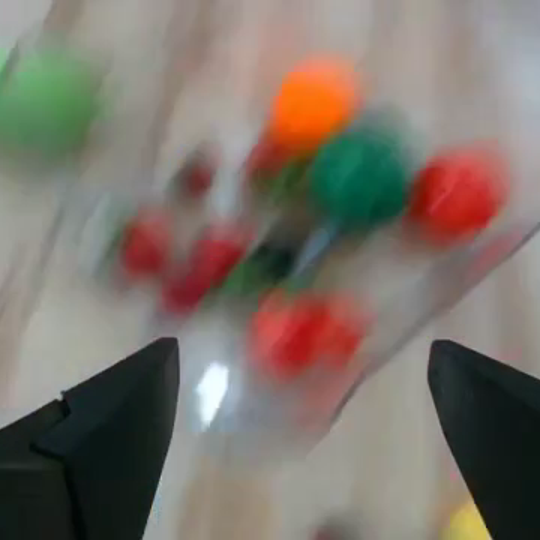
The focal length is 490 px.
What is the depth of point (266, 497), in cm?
24.1
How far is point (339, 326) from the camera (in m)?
0.244
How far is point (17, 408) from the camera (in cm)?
22.6
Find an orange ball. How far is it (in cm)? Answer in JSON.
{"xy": [315, 102], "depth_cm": 28.2}
